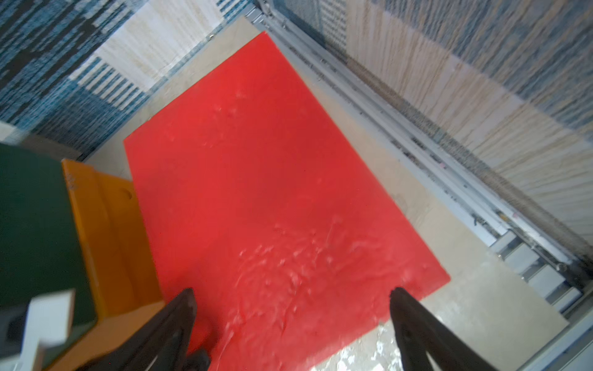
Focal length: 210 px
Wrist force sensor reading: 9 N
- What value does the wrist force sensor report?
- 9 N
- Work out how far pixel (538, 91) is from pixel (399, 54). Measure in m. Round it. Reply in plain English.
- Between pixel (538, 91) and pixel (399, 54), the distance is 0.16 metres.
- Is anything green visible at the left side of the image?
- Yes, it is.
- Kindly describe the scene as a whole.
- A glossy red sheet-like item occupies the centre of a pale surface, and dark gripper fingers extend into view from below. A metallic rail runs diagonally along the right side, beyond which is a surface with a streaked beige and blue-grey pattern. A similarly patterned area appears at the upper left, above a partly visible object with an orange side.
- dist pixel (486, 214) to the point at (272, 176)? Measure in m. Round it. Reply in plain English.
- The distance of pixel (486, 214) from the point at (272, 176) is about 0.30 metres.
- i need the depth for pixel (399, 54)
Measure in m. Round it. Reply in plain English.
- Pixel (399, 54) appears at a camera distance of 0.29 metres.
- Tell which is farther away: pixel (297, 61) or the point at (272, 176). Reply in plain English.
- Of pixel (297, 61) and the point at (272, 176), the one farther from the camera is pixel (297, 61).
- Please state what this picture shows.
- The picture shows a flat, shiny red rectangular item lying on a pale surface, with two dark gripper fingers at the bottom edge.
